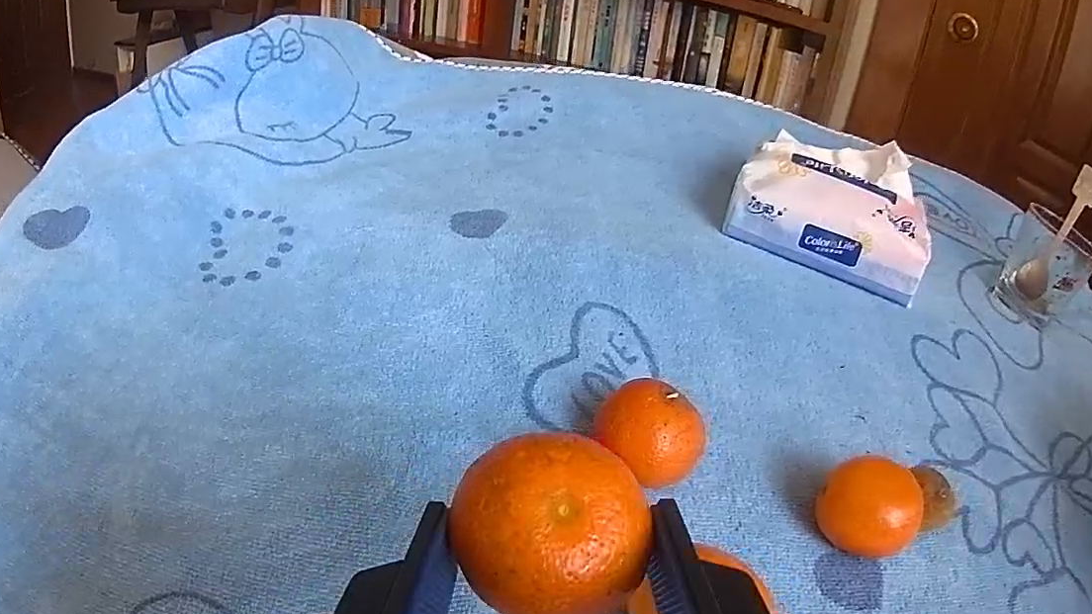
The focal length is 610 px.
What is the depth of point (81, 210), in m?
0.22
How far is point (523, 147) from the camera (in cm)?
40.8
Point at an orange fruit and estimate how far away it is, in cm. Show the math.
Pixel: (548, 519)
Edge pixels: (448, 530), (651, 530)
Span in pixels = 651 − 448 = 203 px
True span ≈ 3.6 cm
Depth = focal length × true span ÷ span in pixels = 610 × 3.6 ÷ 203 = 10.8 cm
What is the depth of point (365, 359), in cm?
24.0
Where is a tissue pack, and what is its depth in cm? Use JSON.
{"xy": [801, 207], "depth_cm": 32.5}
